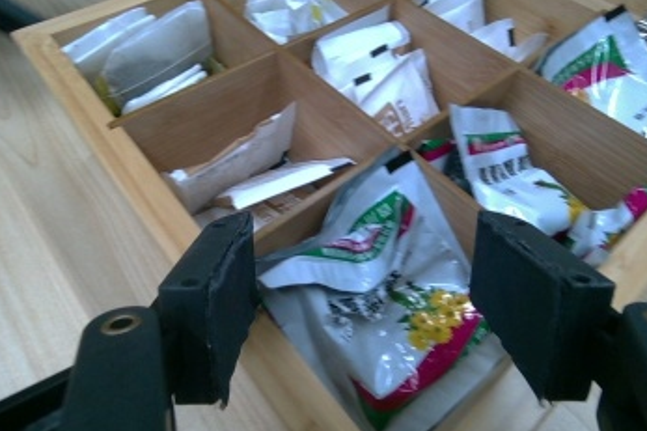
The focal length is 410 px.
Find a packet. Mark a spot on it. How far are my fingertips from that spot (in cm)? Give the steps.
Where the fingertips would meet: at (361, 234), depth ≈ 11.2 cm
Packet: at (370, 306), depth ≈ 11.8 cm
Forward = object depth − fingertip depth = 11.8 − 11.2 = 0.6 cm
Right of the fingertips ≈ 0.3 cm
Down from the fingertips ≈ 2.1 cm
Total distance = √(forward² + right² + down²) = √(0.6² + 0.3² + 2.1²) = 2.2 cm
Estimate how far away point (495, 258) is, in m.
0.09
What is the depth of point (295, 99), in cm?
17.2
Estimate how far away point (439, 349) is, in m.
0.12
